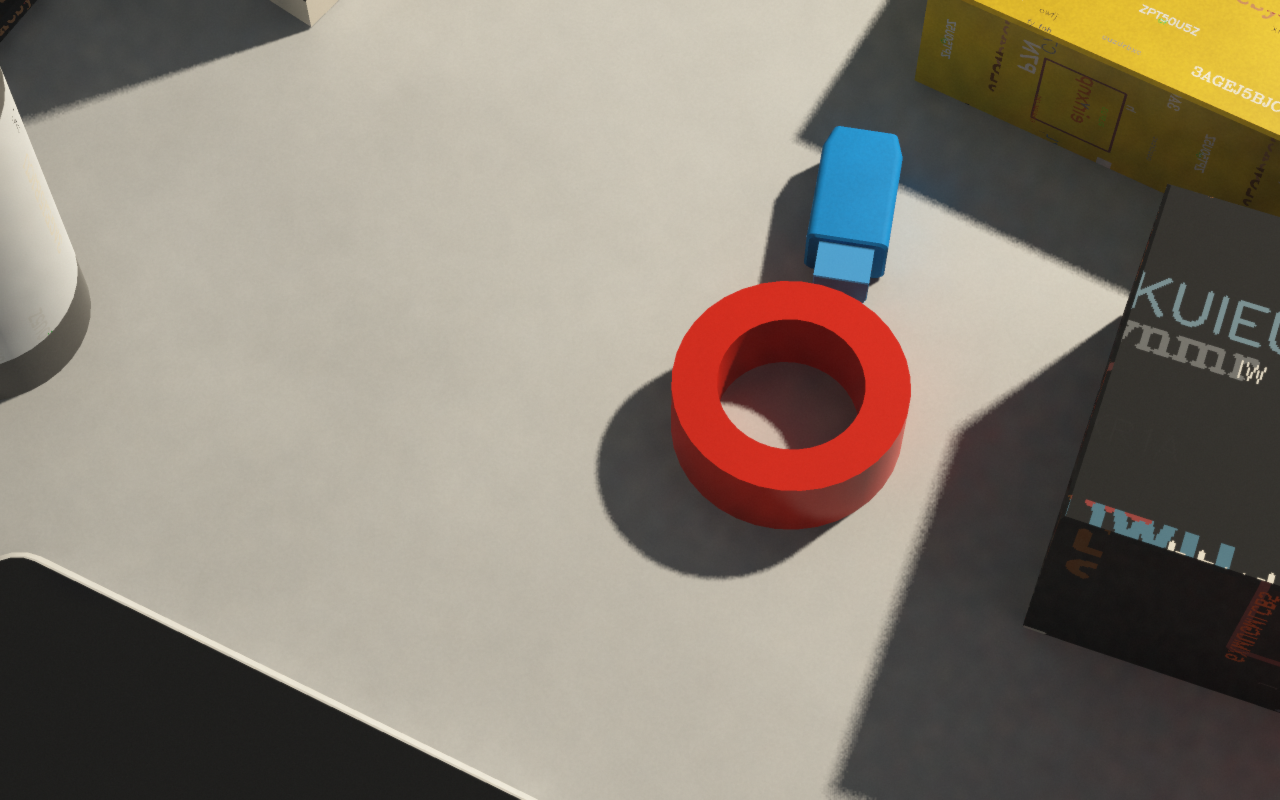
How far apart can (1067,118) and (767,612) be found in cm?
14.0

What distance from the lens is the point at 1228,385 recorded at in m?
0.473

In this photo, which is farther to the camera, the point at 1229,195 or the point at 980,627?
the point at 1229,195

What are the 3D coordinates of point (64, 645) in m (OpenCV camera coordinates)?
(-0.120, 0.051, 0.497)

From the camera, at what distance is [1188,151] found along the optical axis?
1.774 feet

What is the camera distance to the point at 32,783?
0.482m

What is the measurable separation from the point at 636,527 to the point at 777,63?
129 millimetres

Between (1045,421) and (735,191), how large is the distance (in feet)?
0.299

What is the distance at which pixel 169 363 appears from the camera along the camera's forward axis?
1.765 feet

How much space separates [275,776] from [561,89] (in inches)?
7.26

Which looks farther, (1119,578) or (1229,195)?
(1229,195)

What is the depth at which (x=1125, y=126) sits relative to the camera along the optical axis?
0.545 meters

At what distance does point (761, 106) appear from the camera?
1.874 ft

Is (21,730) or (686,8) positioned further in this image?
(686,8)

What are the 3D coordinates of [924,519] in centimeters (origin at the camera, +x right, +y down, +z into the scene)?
(6.2, 2.6, 51.9)

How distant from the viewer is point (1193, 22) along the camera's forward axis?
1.758 feet

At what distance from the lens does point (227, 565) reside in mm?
514
